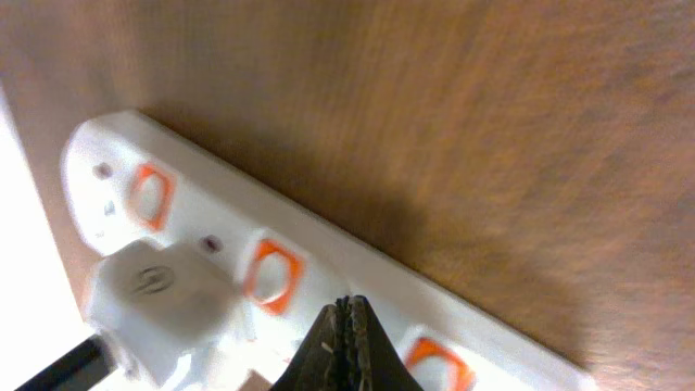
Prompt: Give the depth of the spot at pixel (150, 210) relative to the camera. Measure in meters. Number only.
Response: 0.124

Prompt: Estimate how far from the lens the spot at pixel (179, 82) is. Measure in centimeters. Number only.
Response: 12.7

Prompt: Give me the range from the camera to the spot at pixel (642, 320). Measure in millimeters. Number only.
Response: 85

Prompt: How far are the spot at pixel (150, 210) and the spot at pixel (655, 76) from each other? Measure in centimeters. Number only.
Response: 14.3

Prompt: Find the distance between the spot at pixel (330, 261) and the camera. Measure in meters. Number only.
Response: 0.103

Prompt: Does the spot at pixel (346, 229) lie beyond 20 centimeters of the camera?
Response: no

